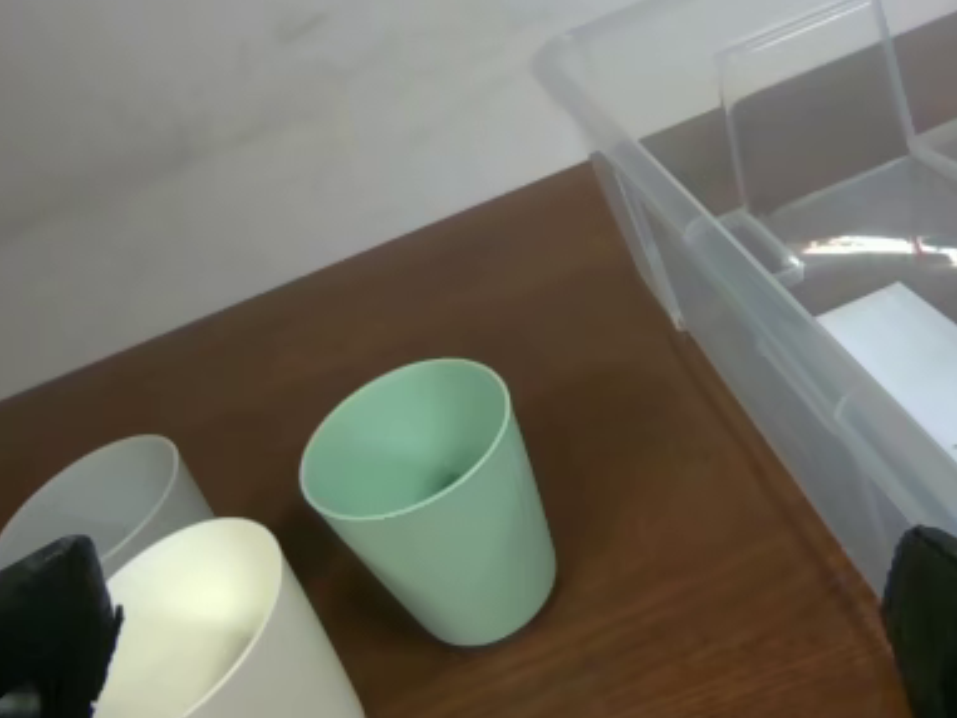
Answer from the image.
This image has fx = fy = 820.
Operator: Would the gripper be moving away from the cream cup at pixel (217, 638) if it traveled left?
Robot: Nope.
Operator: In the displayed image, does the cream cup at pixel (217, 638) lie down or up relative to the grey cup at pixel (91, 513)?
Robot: Down.
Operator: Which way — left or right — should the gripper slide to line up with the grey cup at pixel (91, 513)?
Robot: Left.
